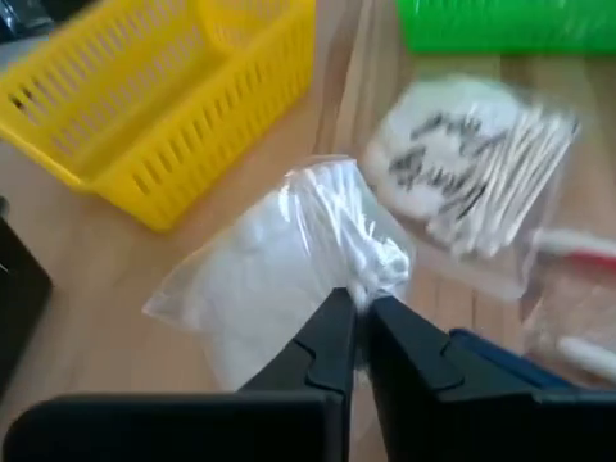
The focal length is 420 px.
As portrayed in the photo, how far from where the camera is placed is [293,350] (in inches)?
2.78

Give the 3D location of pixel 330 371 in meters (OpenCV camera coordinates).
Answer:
(0.003, 0.021, 0.064)

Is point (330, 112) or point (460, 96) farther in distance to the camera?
point (330, 112)

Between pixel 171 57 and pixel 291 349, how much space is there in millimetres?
241

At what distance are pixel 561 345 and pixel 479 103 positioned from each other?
106mm

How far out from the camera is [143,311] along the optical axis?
186 millimetres

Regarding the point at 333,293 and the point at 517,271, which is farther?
the point at 517,271

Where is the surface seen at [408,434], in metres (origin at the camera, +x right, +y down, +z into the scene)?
(0.017, 0.034, 0.069)

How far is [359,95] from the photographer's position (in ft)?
0.79

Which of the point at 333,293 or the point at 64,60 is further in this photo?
the point at 64,60

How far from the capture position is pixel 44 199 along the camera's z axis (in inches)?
9.47

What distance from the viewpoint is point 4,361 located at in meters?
0.17

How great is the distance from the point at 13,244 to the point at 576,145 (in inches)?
9.91

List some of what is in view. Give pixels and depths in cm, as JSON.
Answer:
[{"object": "cotton-swab packet", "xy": [469, 162], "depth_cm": 16.9}]

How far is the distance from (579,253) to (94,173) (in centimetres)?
24.2

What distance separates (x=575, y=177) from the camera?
0.18 metres

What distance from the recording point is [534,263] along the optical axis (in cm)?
16.3

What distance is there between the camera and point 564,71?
221 millimetres
